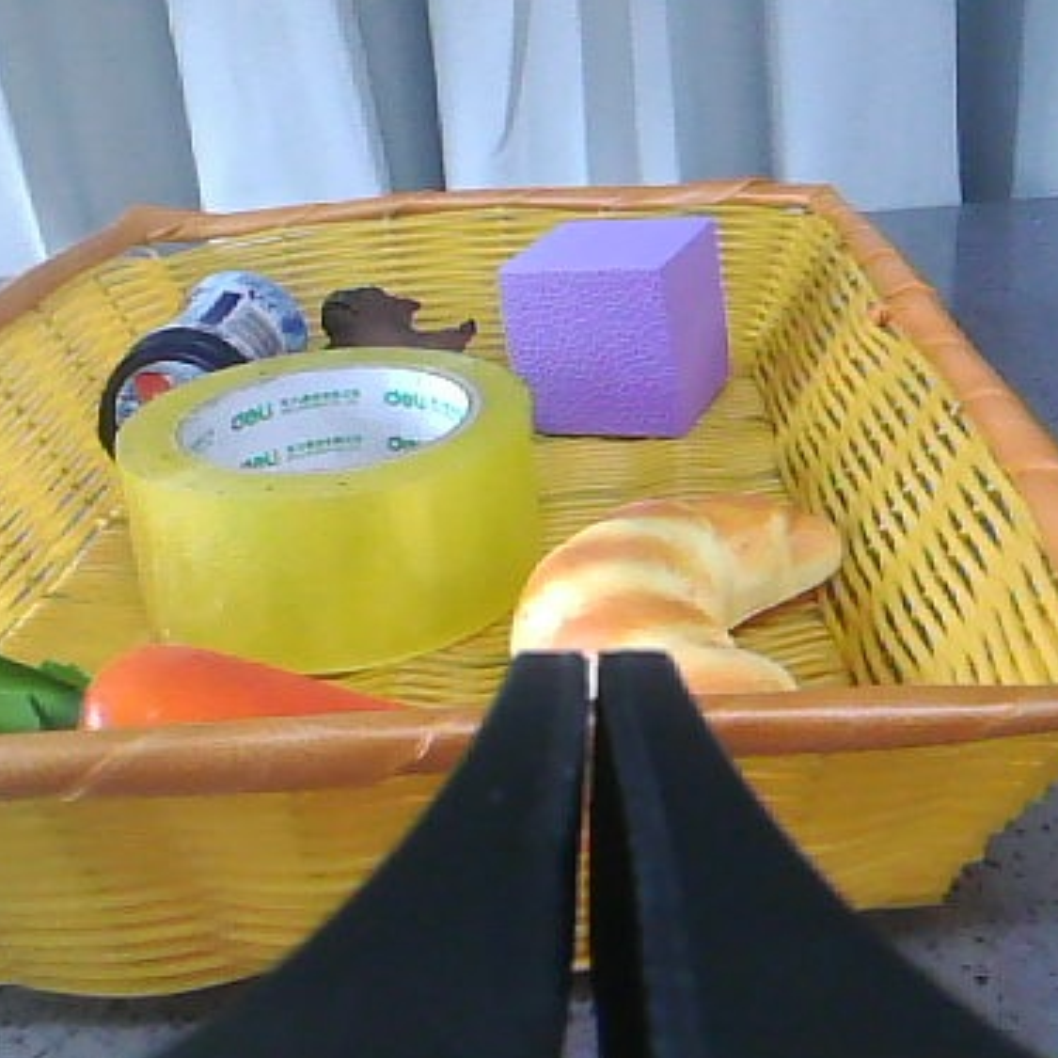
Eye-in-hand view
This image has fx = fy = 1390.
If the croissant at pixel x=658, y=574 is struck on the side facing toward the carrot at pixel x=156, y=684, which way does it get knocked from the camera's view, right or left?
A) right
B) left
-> A
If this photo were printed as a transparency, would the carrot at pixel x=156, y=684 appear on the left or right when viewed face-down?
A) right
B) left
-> A
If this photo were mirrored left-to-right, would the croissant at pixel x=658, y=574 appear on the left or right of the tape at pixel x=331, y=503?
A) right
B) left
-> B
